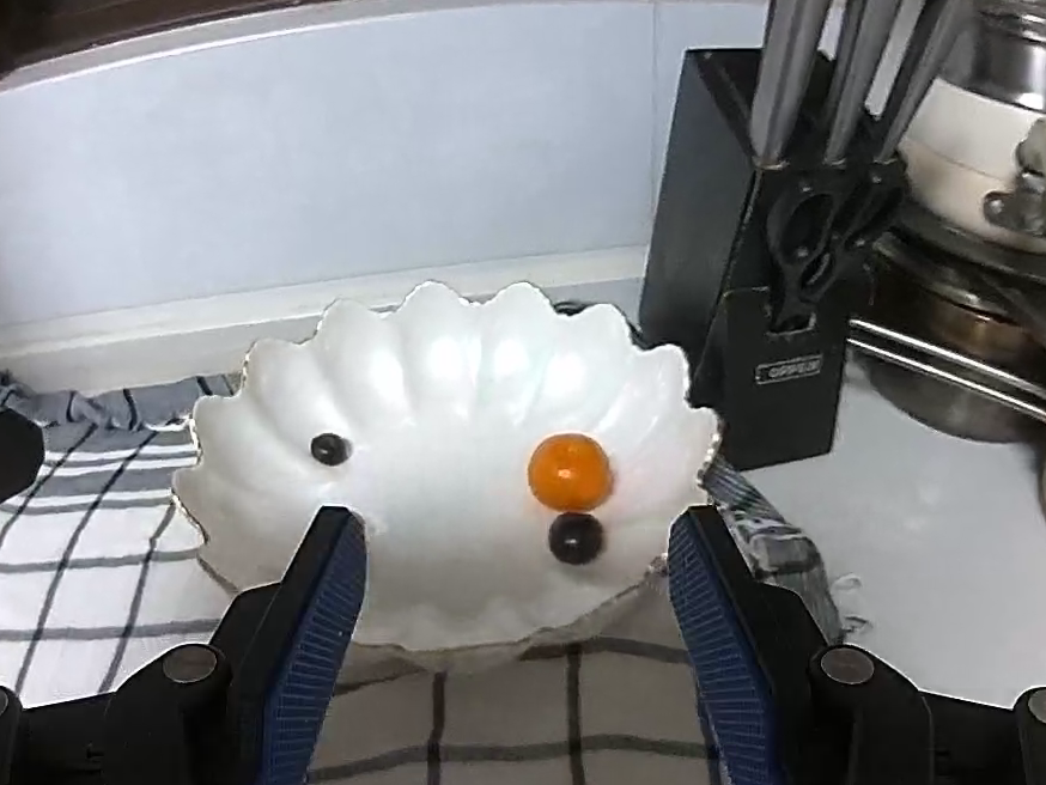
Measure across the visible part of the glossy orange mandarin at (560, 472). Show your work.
Real span: about 4.5 cm
Edges: (528, 472), (612, 472)
Apparent span = 612 - 528 = 84 px
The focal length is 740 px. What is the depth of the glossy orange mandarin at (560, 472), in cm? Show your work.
Distance from the camera = focal length * real span / apparent span = 740 * 4.5 / 84 = 39.6 cm
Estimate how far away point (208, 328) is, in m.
0.520
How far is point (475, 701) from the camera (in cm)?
30.6
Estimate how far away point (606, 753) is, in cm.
28.0
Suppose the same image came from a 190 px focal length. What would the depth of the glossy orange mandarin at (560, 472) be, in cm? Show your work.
Distance from the camera = focal length * real span / apparent span = 190 * 4.5 / 84 = 10.2 cm
